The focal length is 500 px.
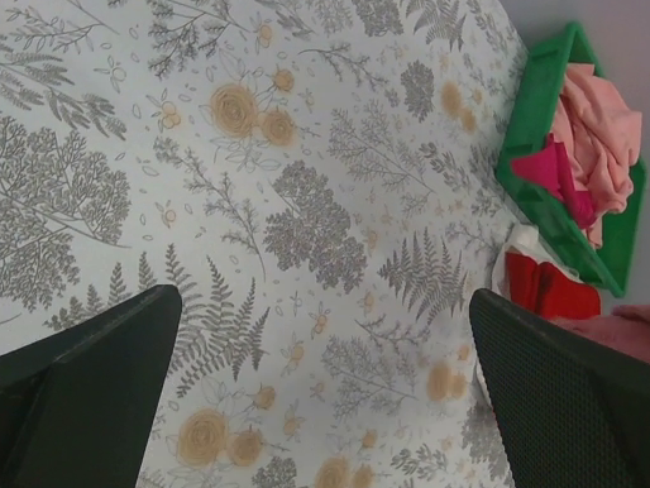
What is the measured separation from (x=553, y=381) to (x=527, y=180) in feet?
1.686

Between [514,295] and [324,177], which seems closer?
[324,177]

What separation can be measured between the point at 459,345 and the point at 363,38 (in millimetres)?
351

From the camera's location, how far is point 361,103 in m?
0.454

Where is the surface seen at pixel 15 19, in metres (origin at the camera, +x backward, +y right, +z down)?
(-0.268, -0.170, -0.123)

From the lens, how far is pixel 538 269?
587 millimetres

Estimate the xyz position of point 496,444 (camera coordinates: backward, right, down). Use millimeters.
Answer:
(-642, 222, 260)

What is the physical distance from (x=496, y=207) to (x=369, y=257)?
243mm

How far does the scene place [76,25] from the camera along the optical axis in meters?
0.289

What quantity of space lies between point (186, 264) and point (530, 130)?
45.7 cm

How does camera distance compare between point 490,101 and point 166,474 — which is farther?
point 490,101

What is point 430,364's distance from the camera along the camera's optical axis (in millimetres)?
537

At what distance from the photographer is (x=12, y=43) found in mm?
267

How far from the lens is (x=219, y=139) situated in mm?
356

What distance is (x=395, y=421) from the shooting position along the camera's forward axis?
498mm

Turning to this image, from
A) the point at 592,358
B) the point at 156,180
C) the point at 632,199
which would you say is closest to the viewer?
the point at 592,358

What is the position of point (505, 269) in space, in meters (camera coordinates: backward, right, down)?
(-0.605, 0.220, 0.032)

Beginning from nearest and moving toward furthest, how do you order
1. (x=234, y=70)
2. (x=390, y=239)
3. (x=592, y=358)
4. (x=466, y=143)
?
(x=592, y=358) → (x=234, y=70) → (x=390, y=239) → (x=466, y=143)

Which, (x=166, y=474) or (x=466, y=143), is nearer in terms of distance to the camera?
(x=166, y=474)

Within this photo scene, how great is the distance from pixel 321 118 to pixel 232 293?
16.8 centimetres

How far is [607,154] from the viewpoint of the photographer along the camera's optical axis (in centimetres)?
62.3

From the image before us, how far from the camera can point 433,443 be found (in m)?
0.545

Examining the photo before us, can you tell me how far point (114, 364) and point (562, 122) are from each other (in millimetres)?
655
